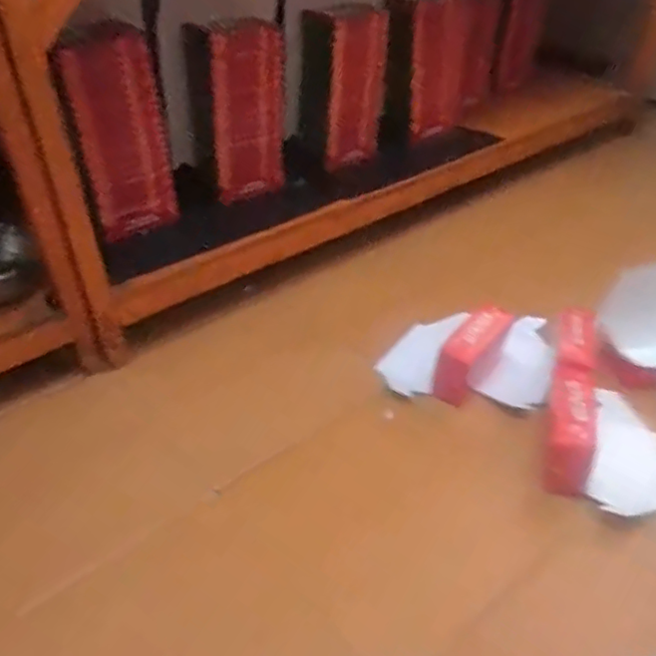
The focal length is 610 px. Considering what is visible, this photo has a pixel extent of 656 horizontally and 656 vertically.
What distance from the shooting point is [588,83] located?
2.102m

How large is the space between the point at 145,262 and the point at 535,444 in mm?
886

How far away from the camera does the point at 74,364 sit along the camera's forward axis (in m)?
1.144

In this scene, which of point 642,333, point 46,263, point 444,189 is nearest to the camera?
point 46,263

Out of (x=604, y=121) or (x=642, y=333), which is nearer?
(x=642, y=333)

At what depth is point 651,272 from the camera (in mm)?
1269

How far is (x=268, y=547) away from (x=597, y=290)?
2.954 ft

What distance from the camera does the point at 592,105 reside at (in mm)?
2027

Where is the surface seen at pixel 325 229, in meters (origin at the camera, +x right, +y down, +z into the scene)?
(-0.006, -0.230, 1.435)

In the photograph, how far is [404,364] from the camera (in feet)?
3.734

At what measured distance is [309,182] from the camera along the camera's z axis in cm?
156.5

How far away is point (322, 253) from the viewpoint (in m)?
1.485

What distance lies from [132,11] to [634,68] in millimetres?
1720

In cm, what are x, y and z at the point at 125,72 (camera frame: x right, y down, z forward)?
(-37.3, -47.0, 112.6)

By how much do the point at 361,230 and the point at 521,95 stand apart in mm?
884

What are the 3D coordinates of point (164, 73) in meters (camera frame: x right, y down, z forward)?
(-0.353, -0.552, 1.329)

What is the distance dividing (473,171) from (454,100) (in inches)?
8.03

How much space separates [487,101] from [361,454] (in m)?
1.408

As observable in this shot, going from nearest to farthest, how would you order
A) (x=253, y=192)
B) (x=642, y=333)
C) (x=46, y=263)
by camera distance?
(x=46, y=263)
(x=642, y=333)
(x=253, y=192)

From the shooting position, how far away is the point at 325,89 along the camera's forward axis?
4.803 feet

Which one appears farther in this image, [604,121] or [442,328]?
[604,121]

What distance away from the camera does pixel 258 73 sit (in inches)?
50.97

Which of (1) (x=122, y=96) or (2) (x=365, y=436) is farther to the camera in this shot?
(1) (x=122, y=96)
